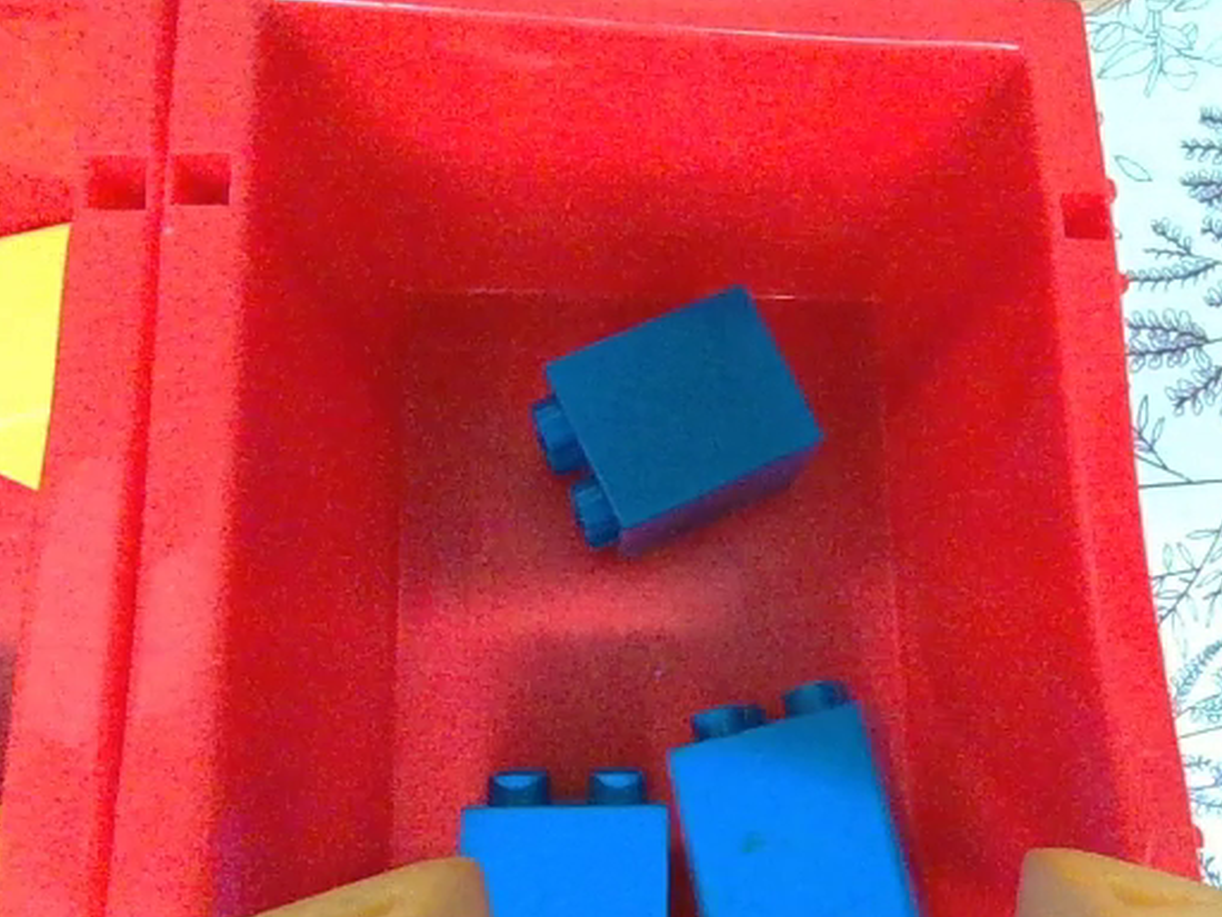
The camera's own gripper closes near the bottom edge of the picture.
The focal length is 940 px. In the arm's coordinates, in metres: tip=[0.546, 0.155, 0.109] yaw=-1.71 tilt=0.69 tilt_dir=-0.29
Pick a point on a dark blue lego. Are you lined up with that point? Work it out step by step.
Dark blue lego: pixel (803, 891)
Where the gripper would land, going straight down: (711, 856)
Error right in the image ≈ 0.014 m
Error up in the image ≈ -0.006 m
Image right, in the arm's axes = (cos(yaw), sin(yaw)) = (cos(-1.71), sin(-1.71)) = (-0.139, -0.990)
Image up, in the arm's axes = (-sin(yaw), cos(yaw)) = (0.990, -0.139)
Move = error right × image right + error up × image up = 0.014 × (-0.139, -0.990) + (-0.006) × (0.990, -0.139) = (-0.008, -0.013) m
Goal = tip + move = (0.546, 0.155) + (-0.008, -0.013) = (0.538, 0.142) m
Distance to move = √((-0.008)² + (-0.013)²) = 0.015 m
Lined up (within 0.02 m)? 0.015 < 0.02, so yes
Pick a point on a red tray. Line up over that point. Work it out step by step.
Red tray: pixel (437, 177)
Where the gripper would land, going straight down: (711, 856)
Error right in the image ≈ -0.044 m
Error up in the image ≈ 0.106 m
Image right, in the arm's axes = (cos(yaw), sin(yaw)) = (cos(-1.71), sin(-1.71)) = (-0.139, -0.990)
Image up, in the arm's axes = (-sin(yaw), cos(yaw)) = (0.990, -0.139)
Move = error right × image right + error up × image up = -0.044 × (-0.139, -0.990) + 0.106 × (0.990, -0.139) = (0.111, 0.029) m
Goal = tip + move = (0.546, 0.155) + (0.111, 0.029) = (0.657, 0.184) m
Distance to move = √(0.111² + 0.029²) = 0.115 m
Lined up before moving (within 0.02 m)? 0.115 ≥ 0.02, so no
